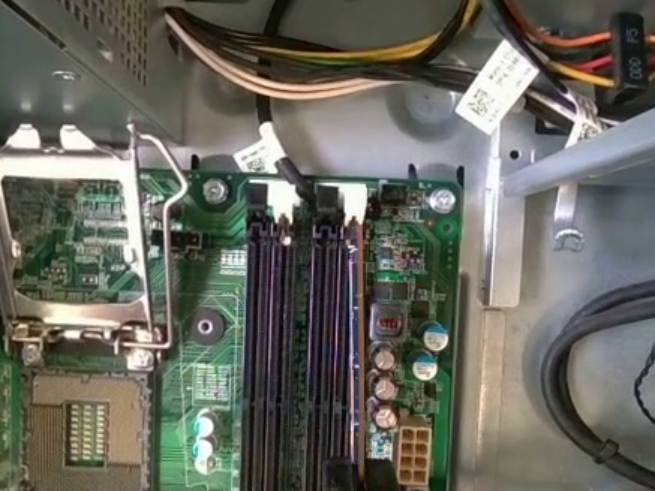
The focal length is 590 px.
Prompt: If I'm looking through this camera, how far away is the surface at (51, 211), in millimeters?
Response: 189 mm, roughly.

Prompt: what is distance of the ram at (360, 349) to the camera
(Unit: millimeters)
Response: About 178 mm.

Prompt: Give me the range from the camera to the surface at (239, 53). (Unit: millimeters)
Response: 186 mm from the camera.

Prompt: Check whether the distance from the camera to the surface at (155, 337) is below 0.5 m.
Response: yep

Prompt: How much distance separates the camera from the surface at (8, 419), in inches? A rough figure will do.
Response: Estimated at 7 in.

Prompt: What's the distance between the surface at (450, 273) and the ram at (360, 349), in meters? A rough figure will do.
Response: My estimate is 0.04 m.

